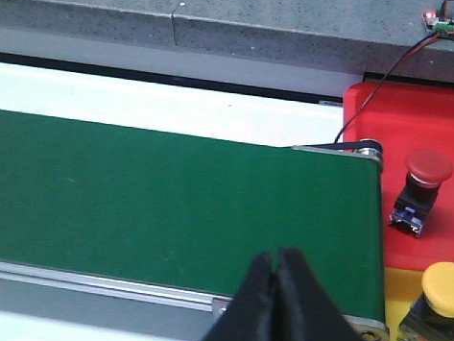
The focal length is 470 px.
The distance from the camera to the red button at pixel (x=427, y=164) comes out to 0.39 m.
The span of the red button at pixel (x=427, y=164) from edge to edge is 0.04 m.
